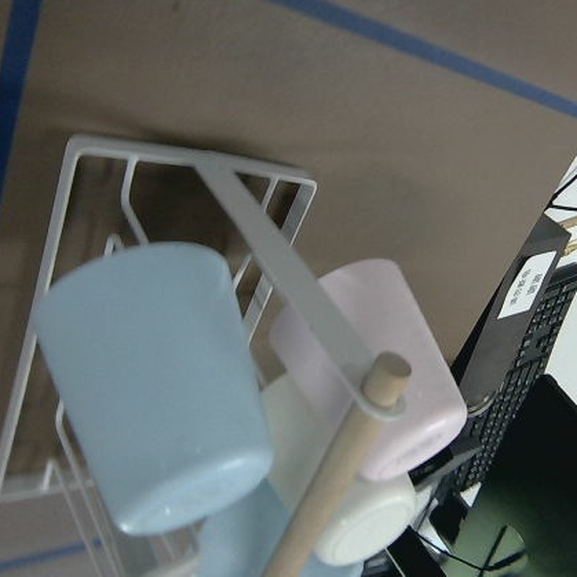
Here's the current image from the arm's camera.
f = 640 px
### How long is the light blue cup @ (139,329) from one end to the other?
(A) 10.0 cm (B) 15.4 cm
(A) 10.0 cm

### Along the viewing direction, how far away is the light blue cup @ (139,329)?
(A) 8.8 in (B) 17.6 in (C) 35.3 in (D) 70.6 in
(A) 8.8 in

